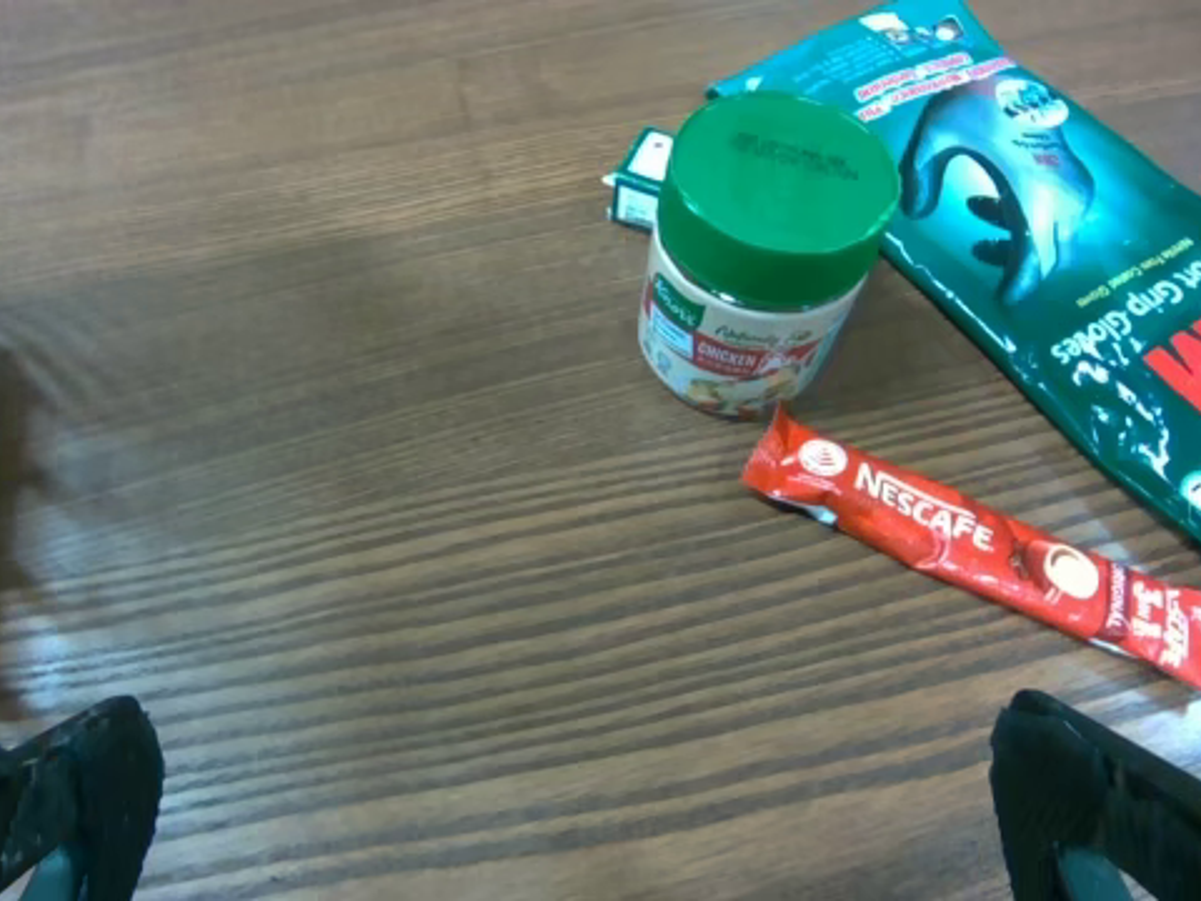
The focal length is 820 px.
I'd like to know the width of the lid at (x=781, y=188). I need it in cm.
It's about 6 centimeters across.
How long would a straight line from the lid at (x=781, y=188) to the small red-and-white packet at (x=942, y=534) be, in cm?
~12 centimeters
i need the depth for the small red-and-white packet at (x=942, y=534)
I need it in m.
Roughly 0.25 meters.
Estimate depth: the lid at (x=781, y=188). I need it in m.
Close to 0.22 meters.
